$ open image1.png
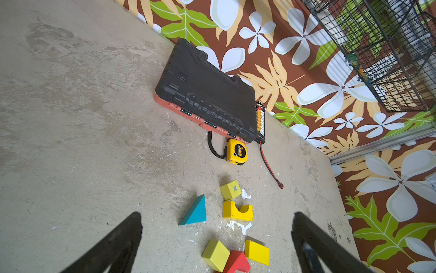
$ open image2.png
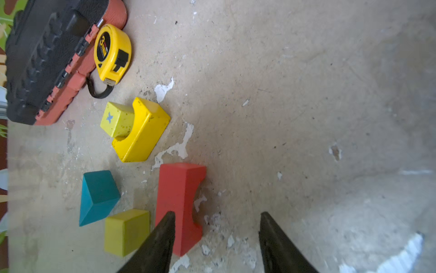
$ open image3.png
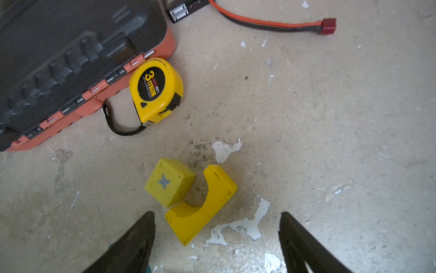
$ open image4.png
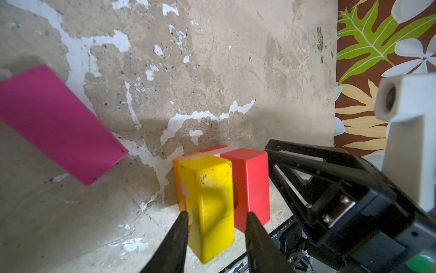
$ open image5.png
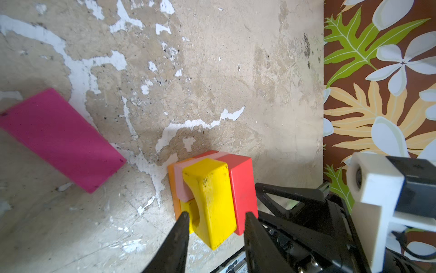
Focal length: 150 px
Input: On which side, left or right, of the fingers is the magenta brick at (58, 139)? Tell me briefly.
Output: That's left.
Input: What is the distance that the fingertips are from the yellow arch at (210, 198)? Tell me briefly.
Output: Looks like 0.021 m.
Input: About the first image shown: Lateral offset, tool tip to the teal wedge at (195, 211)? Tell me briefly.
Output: 0.035 m left, more or less.
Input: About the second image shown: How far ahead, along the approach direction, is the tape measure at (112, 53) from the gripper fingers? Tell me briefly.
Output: Approximately 0.142 m.
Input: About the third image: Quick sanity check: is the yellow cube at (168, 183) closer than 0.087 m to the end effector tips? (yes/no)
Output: Yes.
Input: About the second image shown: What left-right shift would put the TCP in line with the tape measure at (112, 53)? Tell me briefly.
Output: About 0.121 m left, I think.
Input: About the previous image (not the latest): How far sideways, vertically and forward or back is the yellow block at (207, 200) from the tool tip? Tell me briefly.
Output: Roughly 0.005 m left, 0.009 m up and 0.008 m forward.
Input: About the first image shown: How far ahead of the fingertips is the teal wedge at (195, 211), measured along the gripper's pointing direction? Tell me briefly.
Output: I'd say 0.114 m.
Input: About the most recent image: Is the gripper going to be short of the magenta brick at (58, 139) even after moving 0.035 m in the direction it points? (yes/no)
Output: No.
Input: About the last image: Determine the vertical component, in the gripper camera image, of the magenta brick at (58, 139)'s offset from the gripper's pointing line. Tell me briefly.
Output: Around 0.044 m up, I think.
